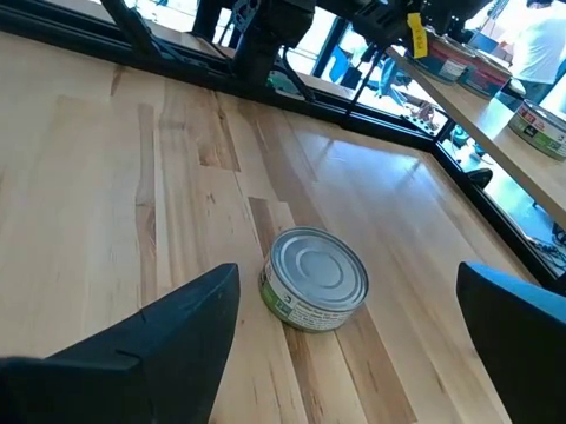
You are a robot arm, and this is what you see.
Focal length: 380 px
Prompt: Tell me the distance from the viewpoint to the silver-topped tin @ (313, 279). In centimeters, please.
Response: 29.0 centimeters

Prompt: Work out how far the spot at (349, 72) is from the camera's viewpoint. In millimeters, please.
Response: 2480 millimeters

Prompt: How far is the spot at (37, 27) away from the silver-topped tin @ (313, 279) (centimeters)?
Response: 43.1 centimeters

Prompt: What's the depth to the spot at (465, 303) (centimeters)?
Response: 9.8 centimeters

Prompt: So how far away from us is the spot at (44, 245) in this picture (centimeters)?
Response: 26.8 centimeters

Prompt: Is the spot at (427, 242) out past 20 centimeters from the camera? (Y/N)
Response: Y

